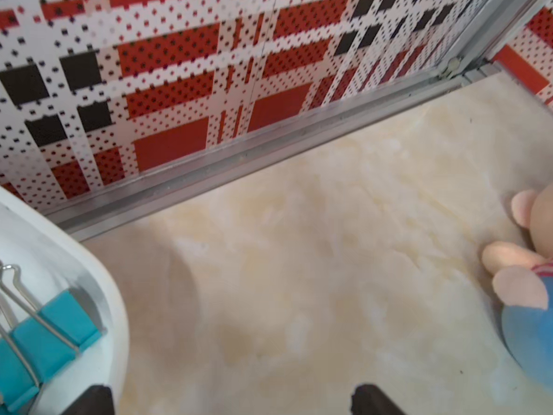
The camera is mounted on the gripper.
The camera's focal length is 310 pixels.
Q: Could you check which is nearer to the camera, the surface at [44, 273] or the storage box @ [116, 317]?
A: storage box @ [116, 317]
Q: Compute the norm of the vector from the storage box @ [116, 317] to the surface at [44, 273]. Use mm.
A: 82
Q: Which is further into the scene, the surface at [296, 170] or the surface at [58, 361]?
A: surface at [296, 170]
Q: Estimate the depth separation of the surface at [392, 159] relative to the surface at [440, 343]. Use mm.
A: 76
Q: Between the surface at [392, 159] and the surface at [440, 343], what's the distance, in mm?
A: 149
Q: What is the depth value of the surface at [472, 156], in mm?
A: 338
